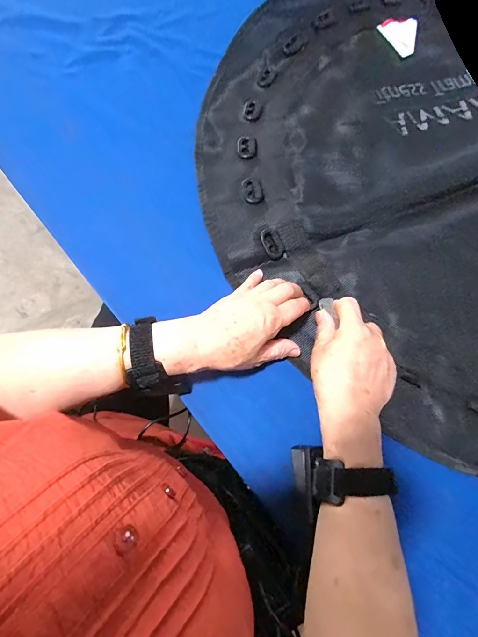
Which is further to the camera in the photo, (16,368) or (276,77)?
(276,77)

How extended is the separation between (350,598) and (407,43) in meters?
0.806

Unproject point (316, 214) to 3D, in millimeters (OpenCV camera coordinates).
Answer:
(111, -147, 481)

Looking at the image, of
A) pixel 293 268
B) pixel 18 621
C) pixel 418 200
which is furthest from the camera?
pixel 418 200

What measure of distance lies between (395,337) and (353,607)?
0.302 m

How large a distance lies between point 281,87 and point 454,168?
30.7cm

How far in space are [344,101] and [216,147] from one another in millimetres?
226

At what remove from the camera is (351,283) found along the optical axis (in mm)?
464

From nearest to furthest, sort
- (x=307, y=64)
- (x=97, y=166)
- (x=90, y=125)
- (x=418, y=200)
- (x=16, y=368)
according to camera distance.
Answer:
(x=16, y=368) → (x=418, y=200) → (x=307, y=64) → (x=90, y=125) → (x=97, y=166)

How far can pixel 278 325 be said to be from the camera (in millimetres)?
366

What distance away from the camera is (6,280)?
3.916ft

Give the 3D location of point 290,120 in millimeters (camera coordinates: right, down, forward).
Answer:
(80, -306, 524)

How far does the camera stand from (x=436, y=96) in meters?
0.571

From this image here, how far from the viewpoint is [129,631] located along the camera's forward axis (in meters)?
0.166

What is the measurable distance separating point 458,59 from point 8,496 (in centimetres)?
87.6

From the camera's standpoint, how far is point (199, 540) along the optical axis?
22.5 centimetres

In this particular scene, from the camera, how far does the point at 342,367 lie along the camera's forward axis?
1.084ft

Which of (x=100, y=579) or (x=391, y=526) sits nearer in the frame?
(x=100, y=579)

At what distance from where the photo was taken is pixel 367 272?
18.64 inches

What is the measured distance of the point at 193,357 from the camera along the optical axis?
33.6 centimetres

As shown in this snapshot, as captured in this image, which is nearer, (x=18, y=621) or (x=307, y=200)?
(x=18, y=621)

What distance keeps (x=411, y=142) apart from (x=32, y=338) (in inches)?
23.45

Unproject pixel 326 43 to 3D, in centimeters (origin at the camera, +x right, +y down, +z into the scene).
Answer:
(15.5, -48.6, 59.9)
